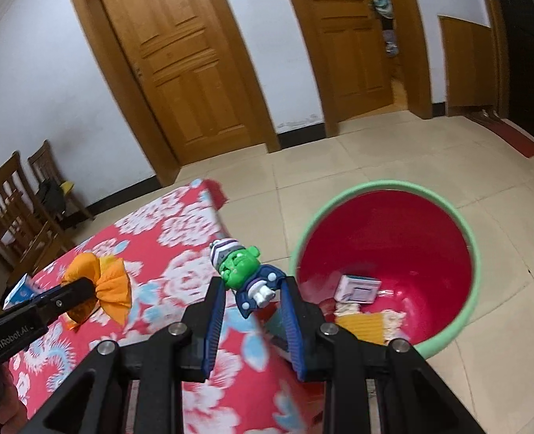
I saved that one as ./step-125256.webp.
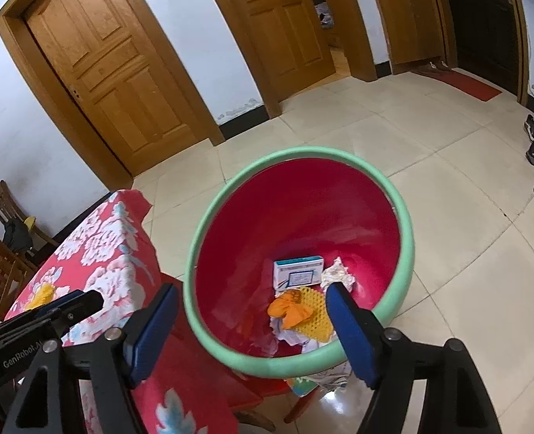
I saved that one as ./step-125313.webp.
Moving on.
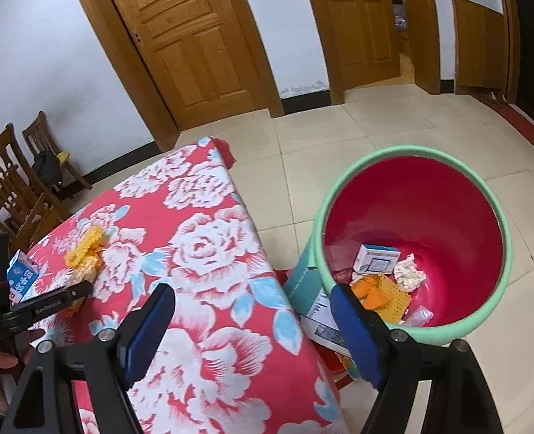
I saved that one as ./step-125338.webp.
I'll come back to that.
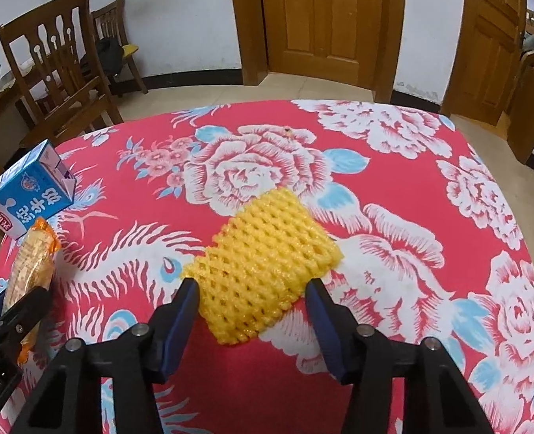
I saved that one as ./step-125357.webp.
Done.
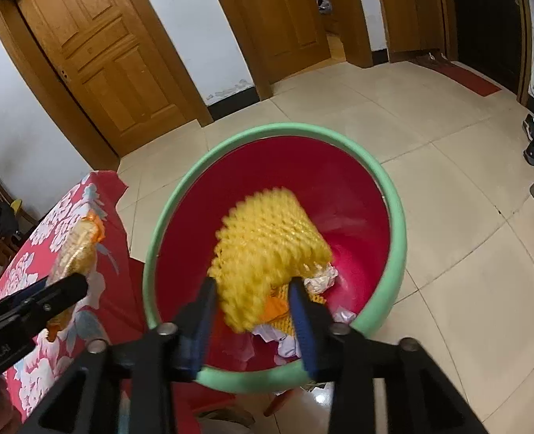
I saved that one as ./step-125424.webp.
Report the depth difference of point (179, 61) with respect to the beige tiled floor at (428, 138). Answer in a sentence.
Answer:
The range offset of point (179, 61) beyond the beige tiled floor at (428, 138) is 27 centimetres.
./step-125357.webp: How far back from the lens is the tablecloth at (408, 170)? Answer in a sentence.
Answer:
Measured from the camera, the tablecloth at (408, 170) is 18 centimetres away.
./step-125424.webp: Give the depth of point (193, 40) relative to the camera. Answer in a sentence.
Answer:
Point (193, 40) has a depth from the camera of 113 centimetres.
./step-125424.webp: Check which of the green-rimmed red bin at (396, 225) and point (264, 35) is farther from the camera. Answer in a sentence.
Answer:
Of the two, the green-rimmed red bin at (396, 225) and point (264, 35), the farther is point (264, 35).
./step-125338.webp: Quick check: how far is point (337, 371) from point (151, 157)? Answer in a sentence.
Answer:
The segment joining point (337, 371) and point (151, 157) has a length of 192 centimetres.
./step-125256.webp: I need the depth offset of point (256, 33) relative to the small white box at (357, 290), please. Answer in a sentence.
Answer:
The depth of point (256, 33) exceeds that of the small white box at (357, 290) by 76 centimetres.
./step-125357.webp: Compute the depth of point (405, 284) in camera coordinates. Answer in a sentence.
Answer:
Point (405, 284) has a depth from the camera of 12 centimetres.
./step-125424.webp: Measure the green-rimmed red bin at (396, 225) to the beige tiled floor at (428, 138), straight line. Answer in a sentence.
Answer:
The estimated distance from the beige tiled floor at (428, 138) to the green-rimmed red bin at (396, 225) is 110 centimetres.
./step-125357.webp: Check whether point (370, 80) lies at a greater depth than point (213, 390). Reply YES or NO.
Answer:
YES
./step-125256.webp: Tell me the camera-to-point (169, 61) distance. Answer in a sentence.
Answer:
The camera is separated from point (169, 61) by 143 centimetres.
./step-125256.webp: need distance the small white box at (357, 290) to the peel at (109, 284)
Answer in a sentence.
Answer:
From the small white box at (357, 290) to the peel at (109, 284) it is 41 centimetres.
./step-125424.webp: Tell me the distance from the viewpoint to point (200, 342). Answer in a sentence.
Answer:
From the lens, point (200, 342) is about 8 centimetres away.
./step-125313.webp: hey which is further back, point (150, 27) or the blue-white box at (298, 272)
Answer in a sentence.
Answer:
Of point (150, 27) and the blue-white box at (298, 272), the camera is farther from point (150, 27).
